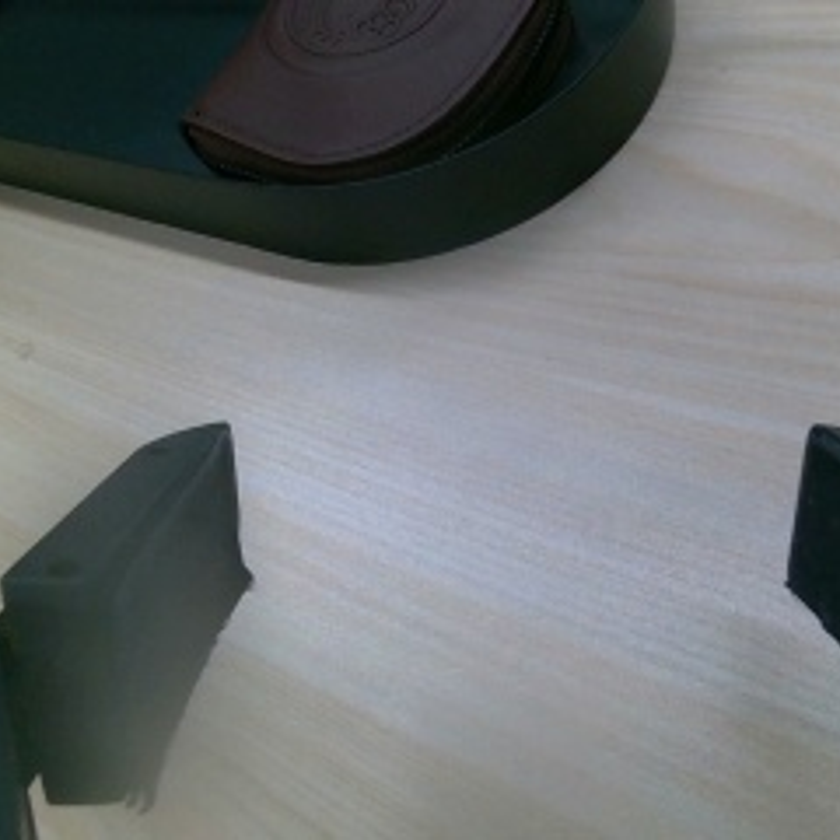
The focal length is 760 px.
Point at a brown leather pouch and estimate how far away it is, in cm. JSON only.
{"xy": [362, 85], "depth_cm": 18.7}
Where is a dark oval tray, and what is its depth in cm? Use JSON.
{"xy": [43, 89], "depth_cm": 28.1}
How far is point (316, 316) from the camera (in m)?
0.198
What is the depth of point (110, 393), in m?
0.205
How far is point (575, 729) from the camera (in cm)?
13.9
